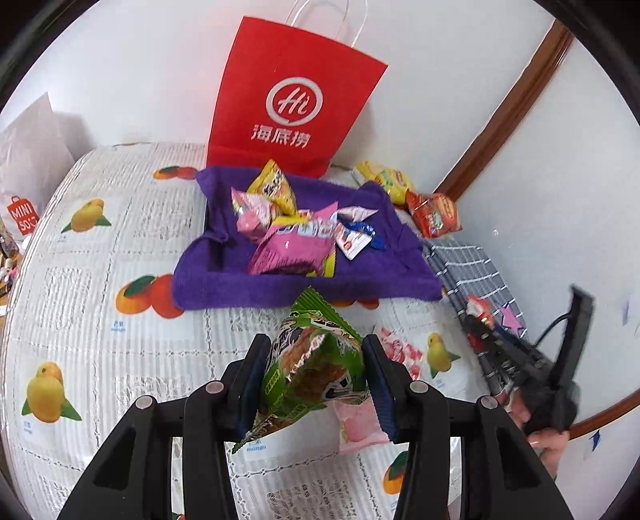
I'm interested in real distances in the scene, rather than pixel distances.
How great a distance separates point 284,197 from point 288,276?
0.14 m

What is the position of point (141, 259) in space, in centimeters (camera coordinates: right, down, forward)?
(-20.1, -2.2, 23.2)

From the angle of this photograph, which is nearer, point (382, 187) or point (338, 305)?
point (338, 305)

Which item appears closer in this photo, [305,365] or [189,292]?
[305,365]

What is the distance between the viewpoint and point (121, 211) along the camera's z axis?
9.96 inches

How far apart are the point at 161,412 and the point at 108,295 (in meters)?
0.21

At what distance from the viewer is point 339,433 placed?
207mm

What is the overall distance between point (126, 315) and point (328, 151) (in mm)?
396

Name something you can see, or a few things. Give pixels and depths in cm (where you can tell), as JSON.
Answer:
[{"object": "red-and-white packet", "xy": [396, 348], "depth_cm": 28.1}, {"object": "red paper bag", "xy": [292, 100], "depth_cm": 29.2}, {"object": "pale pink packet", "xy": [358, 426], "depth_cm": 19.6}, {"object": "green snack packet", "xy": [310, 370], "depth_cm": 8.4}, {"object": "purple towel", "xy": [280, 280], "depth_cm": 24.7}, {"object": "white fruit-print cloth", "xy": [100, 320]}]

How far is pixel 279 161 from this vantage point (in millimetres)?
392

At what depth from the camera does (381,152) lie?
0.56 metres

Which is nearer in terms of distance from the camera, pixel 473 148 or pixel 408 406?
pixel 408 406

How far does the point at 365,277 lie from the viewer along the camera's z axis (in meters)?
0.30

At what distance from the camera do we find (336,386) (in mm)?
89

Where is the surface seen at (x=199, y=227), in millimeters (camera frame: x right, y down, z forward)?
(-150, -66, 290)

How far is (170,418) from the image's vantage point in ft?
0.20

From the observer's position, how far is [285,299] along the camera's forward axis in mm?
256

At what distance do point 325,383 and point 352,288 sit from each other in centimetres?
21.2
